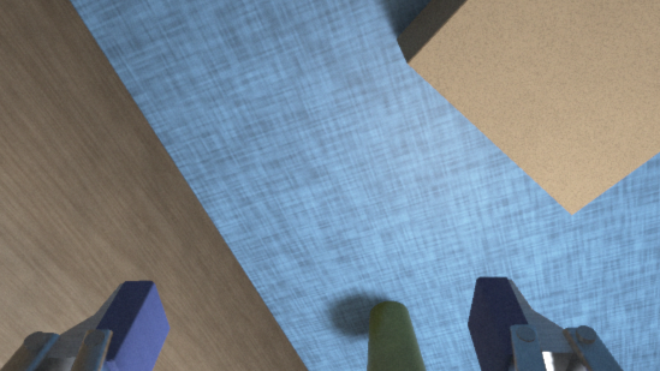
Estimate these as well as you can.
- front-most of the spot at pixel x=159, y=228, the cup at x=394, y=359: The cup at x=394, y=359.
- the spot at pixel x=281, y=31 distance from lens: 0.35 meters.
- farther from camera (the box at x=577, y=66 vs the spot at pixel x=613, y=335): The spot at pixel x=613, y=335.
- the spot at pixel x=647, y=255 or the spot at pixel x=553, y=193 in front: The spot at pixel x=553, y=193.
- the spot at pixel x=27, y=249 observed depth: 0.42 meters.
